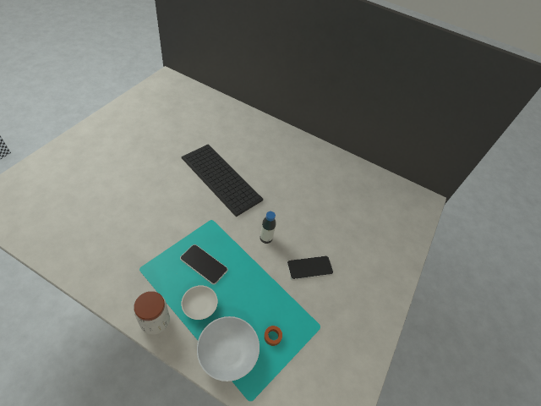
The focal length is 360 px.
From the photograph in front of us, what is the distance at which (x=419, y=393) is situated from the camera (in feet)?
5.85

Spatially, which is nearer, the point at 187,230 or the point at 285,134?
the point at 187,230

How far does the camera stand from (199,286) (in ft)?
3.66

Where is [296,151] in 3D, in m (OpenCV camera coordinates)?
(0.111, -0.220, 1.568)

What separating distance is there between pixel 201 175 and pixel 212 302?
0.51m

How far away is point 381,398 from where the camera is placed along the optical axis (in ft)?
5.74

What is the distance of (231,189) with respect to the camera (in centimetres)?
137.9

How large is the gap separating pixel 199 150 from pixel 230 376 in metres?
0.87

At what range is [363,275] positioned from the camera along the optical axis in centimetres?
123.9

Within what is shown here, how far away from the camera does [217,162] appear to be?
145.2 cm

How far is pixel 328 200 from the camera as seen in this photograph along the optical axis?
4.662 ft

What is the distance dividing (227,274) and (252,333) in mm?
219

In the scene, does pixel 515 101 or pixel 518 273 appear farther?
pixel 518 273

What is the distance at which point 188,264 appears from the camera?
117.6cm

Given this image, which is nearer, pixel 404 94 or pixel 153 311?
pixel 153 311

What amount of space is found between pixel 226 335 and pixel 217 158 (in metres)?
0.70

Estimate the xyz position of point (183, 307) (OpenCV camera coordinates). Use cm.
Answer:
(-25.6, 30.9, 107.7)

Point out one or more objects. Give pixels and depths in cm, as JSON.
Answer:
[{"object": "bottle", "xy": [268, 227], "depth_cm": 119.3}, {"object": "bowl", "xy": [227, 348], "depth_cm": 103.5}, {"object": "keyboard", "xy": [222, 179], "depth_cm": 140.2}]
